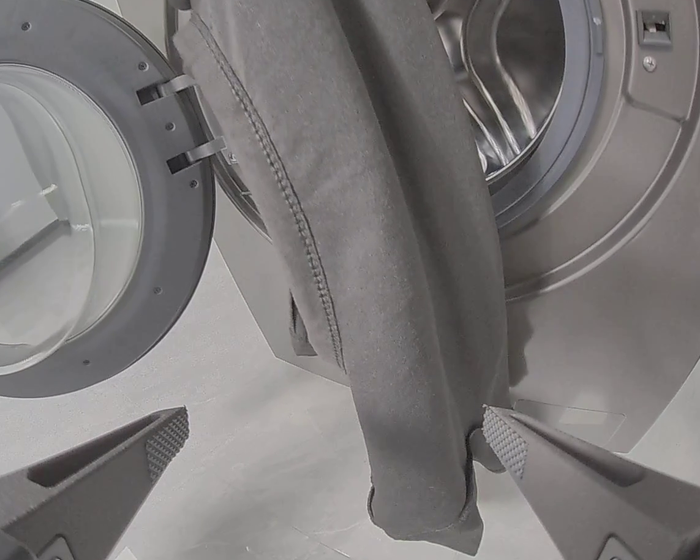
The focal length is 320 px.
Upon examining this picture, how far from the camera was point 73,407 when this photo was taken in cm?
60.5

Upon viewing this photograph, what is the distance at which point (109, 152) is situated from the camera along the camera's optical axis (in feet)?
0.801

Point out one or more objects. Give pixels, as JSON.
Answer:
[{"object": "open door", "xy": [22, 184]}, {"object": "garment", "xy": [354, 184]}]

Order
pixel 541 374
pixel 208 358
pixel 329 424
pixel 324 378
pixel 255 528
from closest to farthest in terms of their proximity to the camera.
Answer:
1. pixel 541 374
2. pixel 255 528
3. pixel 329 424
4. pixel 324 378
5. pixel 208 358

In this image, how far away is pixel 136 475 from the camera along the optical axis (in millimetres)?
67

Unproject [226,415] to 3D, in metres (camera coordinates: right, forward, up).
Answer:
(-0.224, 0.542, -0.254)

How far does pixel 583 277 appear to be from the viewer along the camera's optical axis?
0.219 m

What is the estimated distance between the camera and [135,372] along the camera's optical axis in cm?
67.2

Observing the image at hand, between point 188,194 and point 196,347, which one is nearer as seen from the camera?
point 188,194

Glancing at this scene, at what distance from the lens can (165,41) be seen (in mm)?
255

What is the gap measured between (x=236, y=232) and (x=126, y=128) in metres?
0.193

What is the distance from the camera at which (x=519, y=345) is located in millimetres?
292

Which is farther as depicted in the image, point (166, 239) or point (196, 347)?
point (196, 347)

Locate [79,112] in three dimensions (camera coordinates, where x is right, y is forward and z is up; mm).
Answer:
(-256, 212, 154)

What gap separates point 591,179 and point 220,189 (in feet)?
1.233

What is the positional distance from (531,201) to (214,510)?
0.557m

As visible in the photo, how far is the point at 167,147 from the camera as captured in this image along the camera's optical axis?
0.896 feet

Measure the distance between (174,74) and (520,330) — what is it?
42.9 cm
